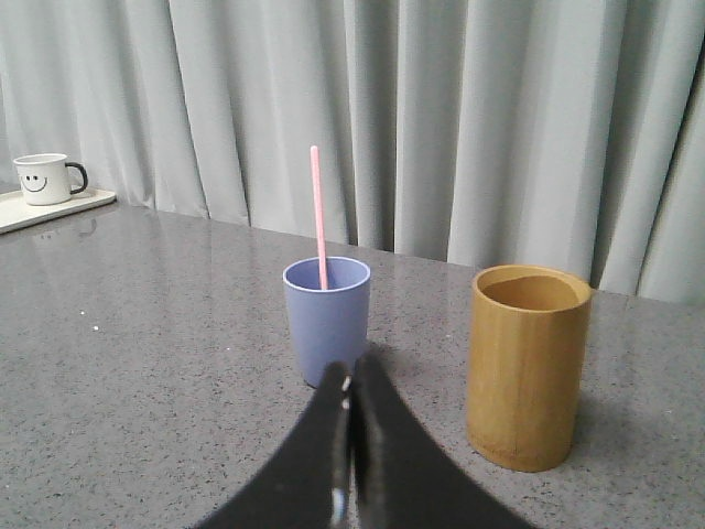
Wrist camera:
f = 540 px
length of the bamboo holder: 14.8 cm
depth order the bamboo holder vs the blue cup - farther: the blue cup
